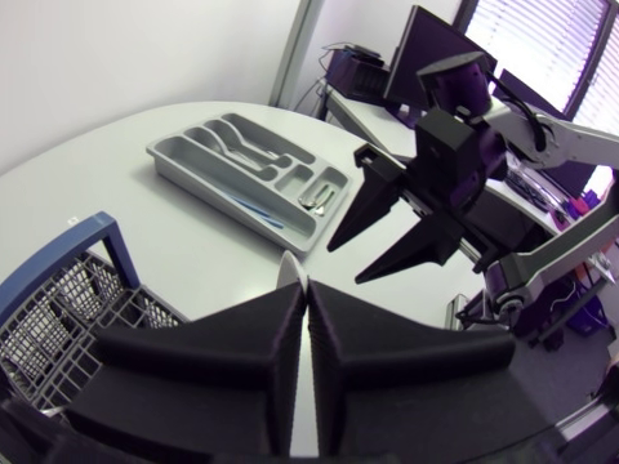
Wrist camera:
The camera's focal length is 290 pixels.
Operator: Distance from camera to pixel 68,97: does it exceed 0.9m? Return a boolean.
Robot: False
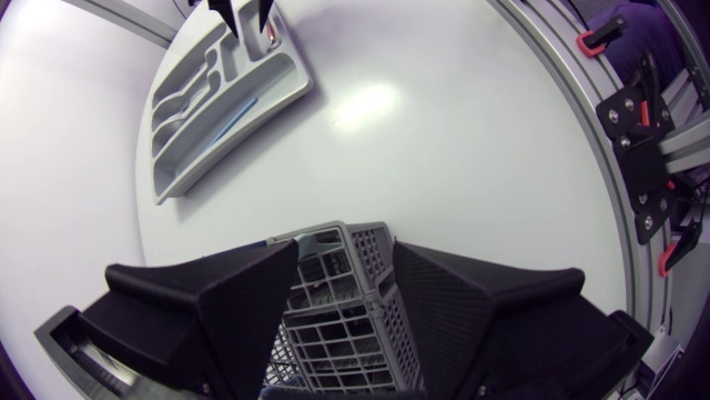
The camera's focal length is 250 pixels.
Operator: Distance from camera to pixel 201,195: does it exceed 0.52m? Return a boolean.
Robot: False
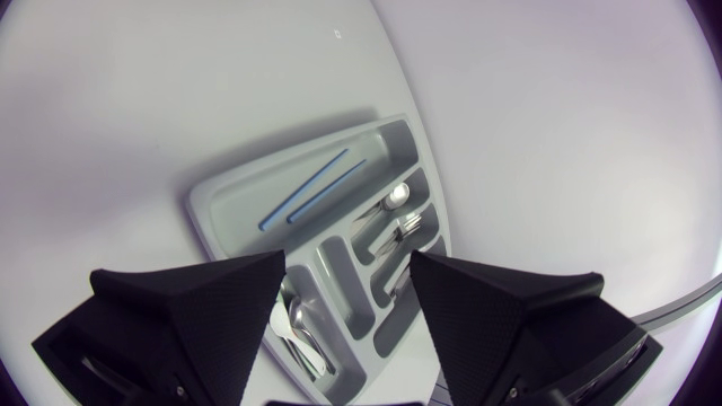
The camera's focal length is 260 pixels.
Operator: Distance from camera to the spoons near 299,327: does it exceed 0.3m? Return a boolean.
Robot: False
